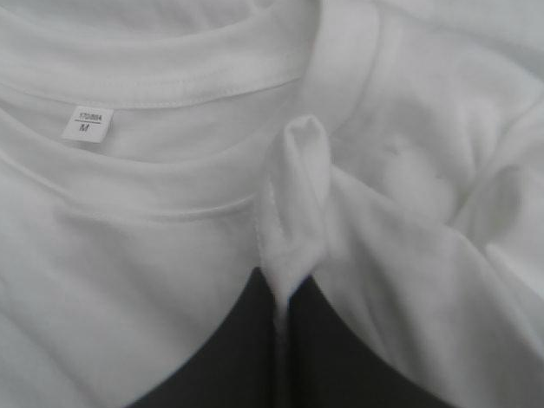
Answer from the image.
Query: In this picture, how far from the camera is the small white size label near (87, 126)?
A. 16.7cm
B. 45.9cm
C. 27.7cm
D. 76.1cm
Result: A. 16.7cm
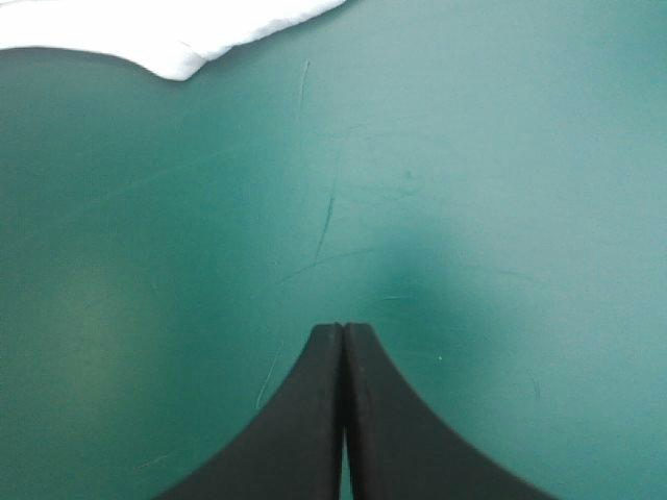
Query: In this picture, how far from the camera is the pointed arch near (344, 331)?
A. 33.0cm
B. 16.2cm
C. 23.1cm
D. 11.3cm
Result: D. 11.3cm
